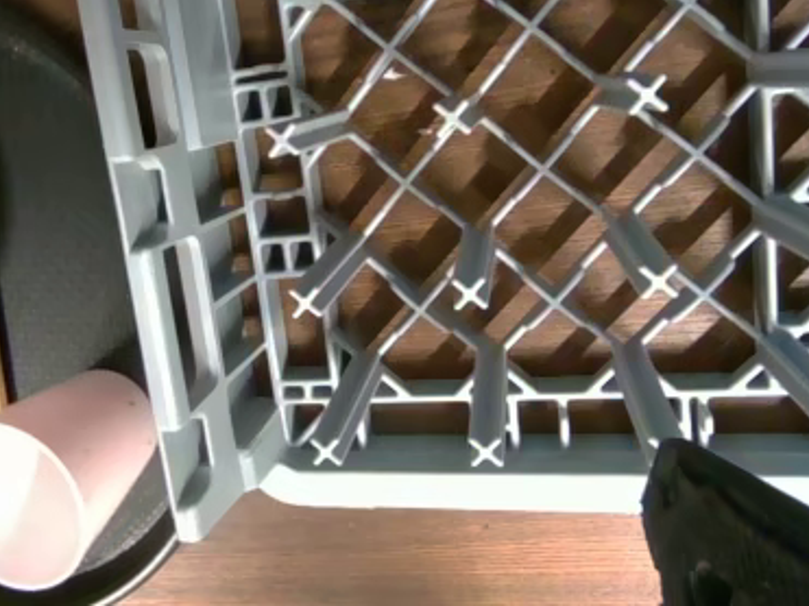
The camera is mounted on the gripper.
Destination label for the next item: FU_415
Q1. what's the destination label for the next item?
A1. The next item's destination label is FU_415.

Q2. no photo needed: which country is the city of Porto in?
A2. Portugal

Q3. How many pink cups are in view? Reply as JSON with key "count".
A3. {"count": 1}

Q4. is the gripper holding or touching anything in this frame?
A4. No, nothing appears to be held by the dark part visible at the lower right.

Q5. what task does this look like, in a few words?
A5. Probably loading a dish rack

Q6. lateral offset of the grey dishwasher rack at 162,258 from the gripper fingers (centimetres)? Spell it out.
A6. Left: five centimetres

